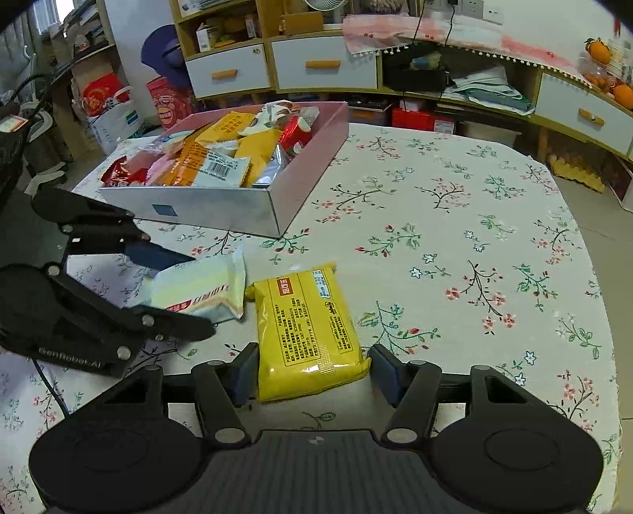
Prompt: How far away from the viewer does the spot at column 324, row 232 sit (centimetres)?
Response: About 23.0 centimetres.

Prompt: The spot at column 395, row 322 is how far from the camera (centimetres)?
Response: About 17.5 centimetres.

Prompt: Give me the depth of the spot at column 241, row 36. (in centimetres)
Response: About 86.2 centimetres.

Prompt: Could you tell me how far apart the spot at column 241, row 36 and the spot at column 277, row 166 really are (centimetres)?
Response: About 115.3 centimetres.

Prompt: Tell me how far into the scene the spot at column 553, row 334 sits, measured from the camera. (in centimetres)
Response: About 15.1 centimetres.

